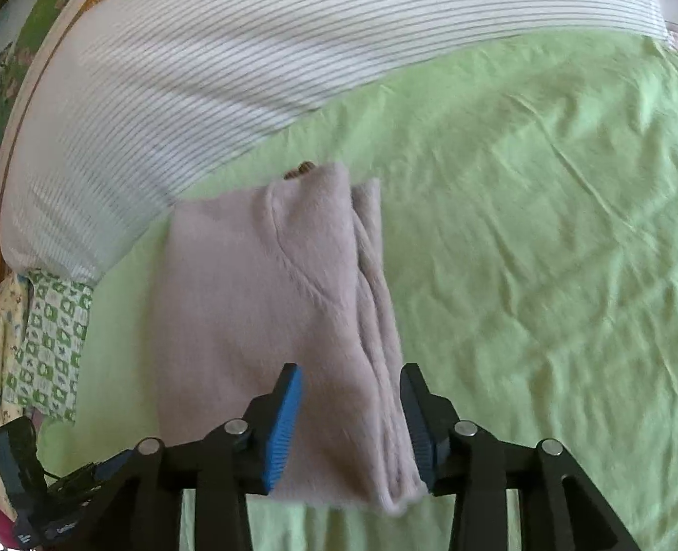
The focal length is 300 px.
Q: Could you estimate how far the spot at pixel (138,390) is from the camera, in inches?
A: 13.3 inches
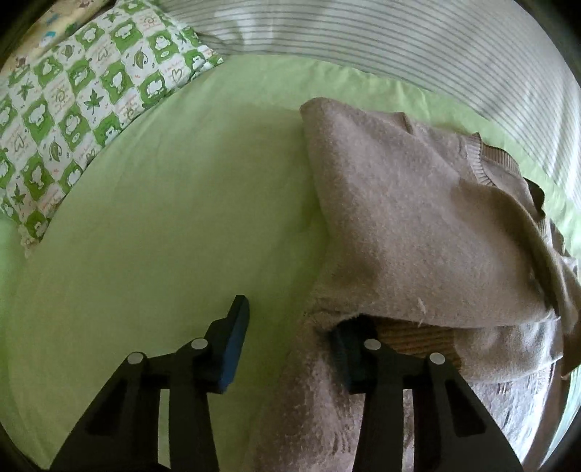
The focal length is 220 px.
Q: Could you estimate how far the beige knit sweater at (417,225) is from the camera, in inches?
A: 4.6 inches
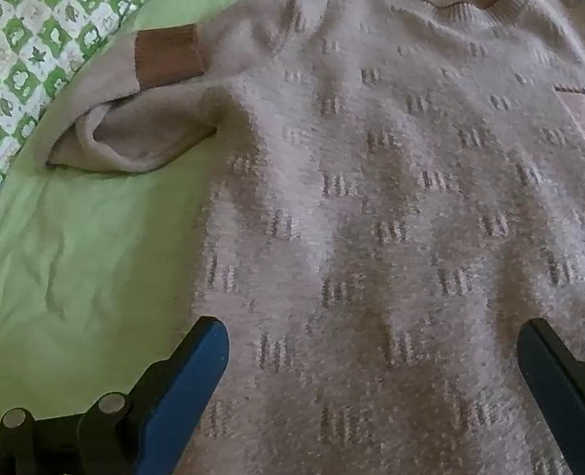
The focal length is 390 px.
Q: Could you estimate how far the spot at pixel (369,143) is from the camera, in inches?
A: 10.4 inches
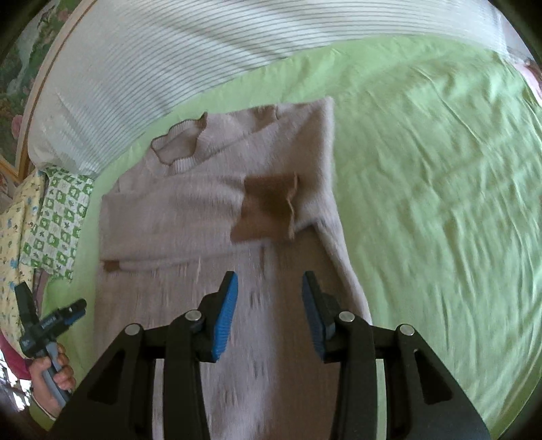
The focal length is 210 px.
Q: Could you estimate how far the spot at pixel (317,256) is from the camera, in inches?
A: 7.0 inches
